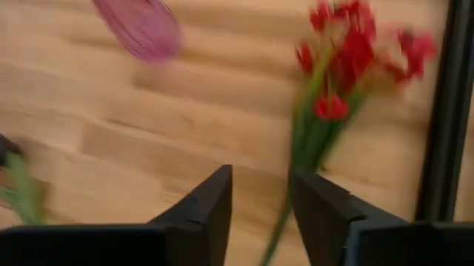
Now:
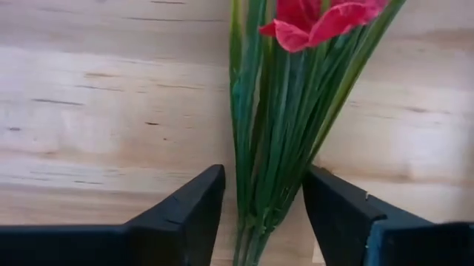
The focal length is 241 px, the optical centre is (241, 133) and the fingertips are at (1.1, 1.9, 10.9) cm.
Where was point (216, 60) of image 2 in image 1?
[286, 118]
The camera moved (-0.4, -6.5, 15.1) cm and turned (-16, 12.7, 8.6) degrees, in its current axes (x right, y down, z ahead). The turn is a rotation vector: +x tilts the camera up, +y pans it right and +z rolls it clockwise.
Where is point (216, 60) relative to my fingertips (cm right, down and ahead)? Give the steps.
In image 1: (286, 118)
Lens distortion: small, but the shift is too small to rely on once the turn is undone
Estimated depth ≈ 9.5 cm
Right of the camera = (x - centre x) · depth / focal length = (216 - 241) · 9.5 / 241 = -1.0 cm
Down from the camera = (y - centre y) · depth / focal length = (60 - 133) · 9.5 / 241 = -2.9 cm
From the fingertips = (right, down, depth) - fingertips = (-1.0, -2.9, 9.5) - (1.1, 1.9, 10.9) = (-2.1, -4.8, -1.4) cm
Would the fingertips close on that exact spot? no
